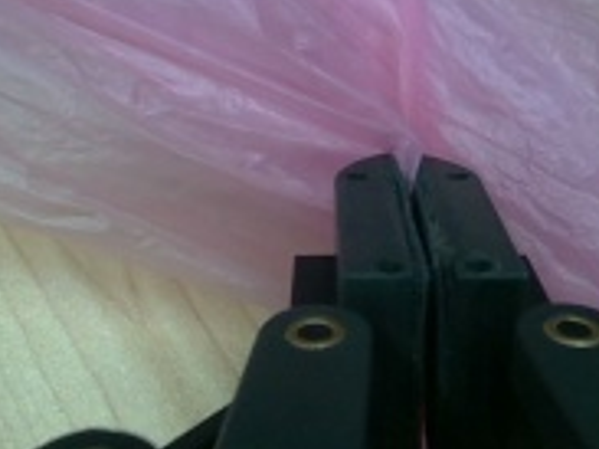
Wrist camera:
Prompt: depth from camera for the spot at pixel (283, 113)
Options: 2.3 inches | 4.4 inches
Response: 4.4 inches

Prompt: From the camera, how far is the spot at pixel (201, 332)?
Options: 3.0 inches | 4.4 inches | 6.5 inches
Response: 4.4 inches

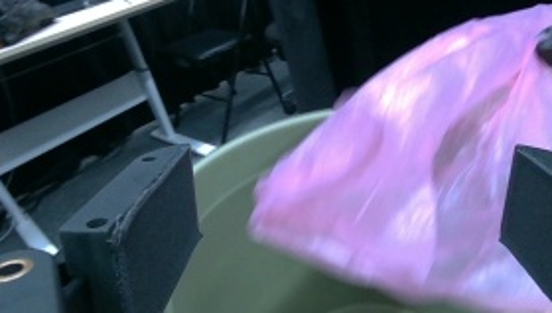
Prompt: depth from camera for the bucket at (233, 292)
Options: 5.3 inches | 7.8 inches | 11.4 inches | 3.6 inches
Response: 11.4 inches

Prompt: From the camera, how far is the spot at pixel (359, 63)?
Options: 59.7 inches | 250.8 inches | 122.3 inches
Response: 59.7 inches

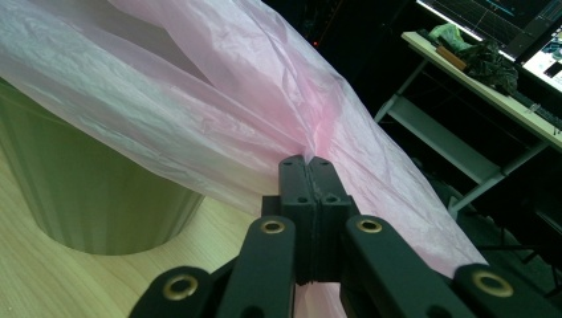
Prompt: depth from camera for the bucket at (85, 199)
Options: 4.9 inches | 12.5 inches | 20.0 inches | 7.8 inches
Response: 7.8 inches

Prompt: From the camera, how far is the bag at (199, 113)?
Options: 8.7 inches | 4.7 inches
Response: 4.7 inches

